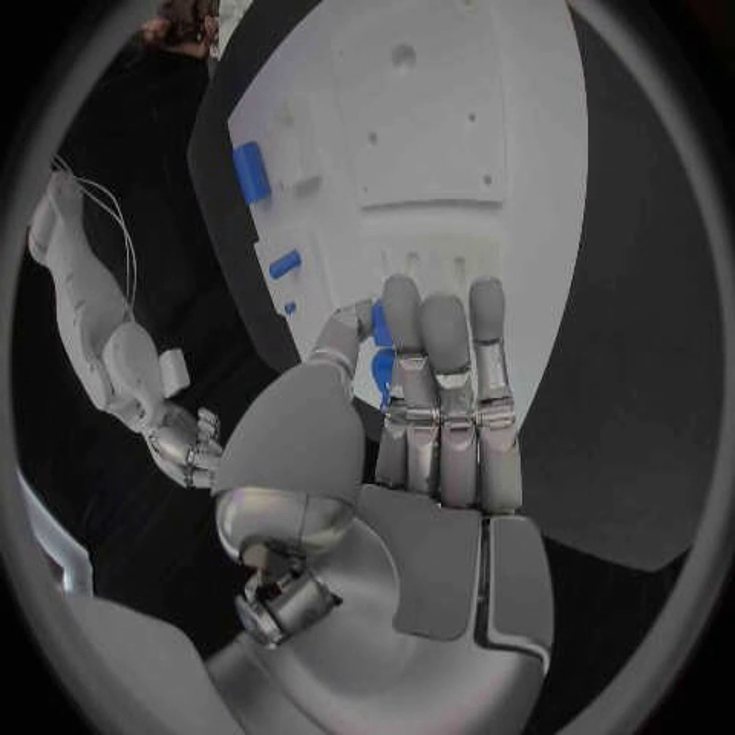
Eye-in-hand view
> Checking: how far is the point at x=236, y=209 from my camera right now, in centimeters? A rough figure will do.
In camera coordinates, the point at x=236, y=209 has a depth of 28 cm.
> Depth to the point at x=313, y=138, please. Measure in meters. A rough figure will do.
From the lens, the point at x=313, y=138 is about 0.14 m away.
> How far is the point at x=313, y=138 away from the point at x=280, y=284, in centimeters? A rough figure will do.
A string stretched from the point at x=313, y=138 to the point at x=280, y=284 would measure 17 cm.
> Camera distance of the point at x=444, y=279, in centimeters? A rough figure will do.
Relative to the camera, the point at x=444, y=279 sits at a depth of 15 cm.
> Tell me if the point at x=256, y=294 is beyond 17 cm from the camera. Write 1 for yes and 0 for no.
1
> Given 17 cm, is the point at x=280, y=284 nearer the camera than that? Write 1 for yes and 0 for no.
0
